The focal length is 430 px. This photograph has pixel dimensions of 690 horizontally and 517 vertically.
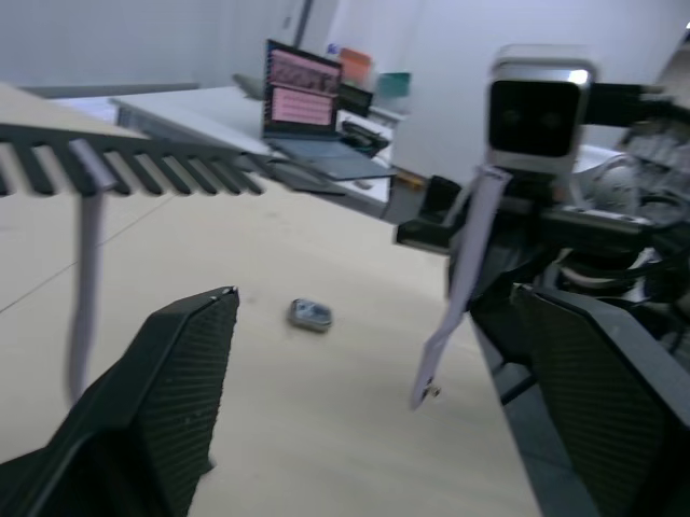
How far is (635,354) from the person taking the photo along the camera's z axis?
2.59 inches

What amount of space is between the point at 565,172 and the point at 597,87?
0.041 m

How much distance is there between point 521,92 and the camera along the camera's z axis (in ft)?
0.635

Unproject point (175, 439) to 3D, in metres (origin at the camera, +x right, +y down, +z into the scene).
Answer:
(-0.026, 0.029, 0.067)

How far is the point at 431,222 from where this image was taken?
0.723ft

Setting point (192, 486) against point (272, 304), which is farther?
point (272, 304)

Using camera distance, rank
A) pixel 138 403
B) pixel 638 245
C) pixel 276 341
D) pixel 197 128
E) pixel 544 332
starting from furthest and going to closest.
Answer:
pixel 197 128 > pixel 276 341 > pixel 638 245 > pixel 544 332 > pixel 138 403

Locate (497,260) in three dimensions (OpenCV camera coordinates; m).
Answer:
(0.075, 0.001, 0.201)

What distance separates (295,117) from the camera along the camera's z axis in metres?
1.035

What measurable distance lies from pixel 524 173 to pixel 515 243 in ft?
0.125

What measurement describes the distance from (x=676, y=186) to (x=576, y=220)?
17.0 centimetres

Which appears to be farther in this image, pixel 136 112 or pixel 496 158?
pixel 136 112

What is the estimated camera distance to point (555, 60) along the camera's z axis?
187mm

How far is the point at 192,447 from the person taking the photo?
0.074m

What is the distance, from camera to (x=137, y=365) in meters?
0.064

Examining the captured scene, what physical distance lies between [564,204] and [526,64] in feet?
0.231

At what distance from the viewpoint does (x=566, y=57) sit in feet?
0.609

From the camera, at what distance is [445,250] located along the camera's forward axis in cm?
22.1

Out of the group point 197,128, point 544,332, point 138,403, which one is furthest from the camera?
point 197,128

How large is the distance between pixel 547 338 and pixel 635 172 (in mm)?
273

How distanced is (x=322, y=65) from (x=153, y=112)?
0.428 m

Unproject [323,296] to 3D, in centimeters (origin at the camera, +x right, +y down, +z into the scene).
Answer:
(-1.8, 4.1, 45.4)

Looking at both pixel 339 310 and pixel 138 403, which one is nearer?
pixel 138 403
